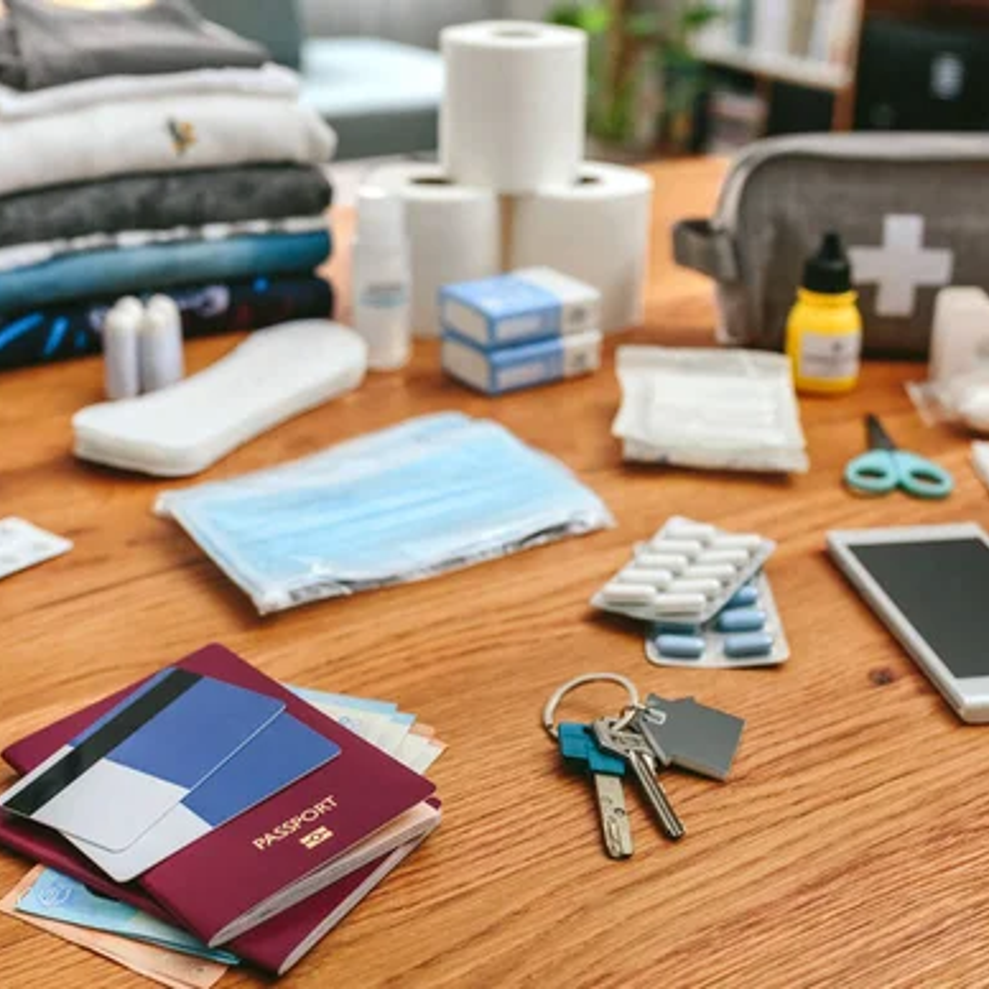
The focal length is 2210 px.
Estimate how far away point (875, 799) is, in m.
0.828
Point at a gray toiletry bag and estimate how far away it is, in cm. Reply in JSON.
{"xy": [883, 230], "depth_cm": 118.8}
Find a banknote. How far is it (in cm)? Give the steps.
Location: (108, 916)
Opposite edges: (26, 890), (235, 959)
Apparent size = √((235 - 26)² + (959 - 890)²) = 220 px
Actual size ≈ 7.6 cm
Distance = focal length × actual size / apparent size = 2210 × 7.6 / 220 = 76.3 cm
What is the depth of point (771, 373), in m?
1.149
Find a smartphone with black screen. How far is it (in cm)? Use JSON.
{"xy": [982, 625], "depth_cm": 91.7}
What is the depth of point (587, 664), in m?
0.903
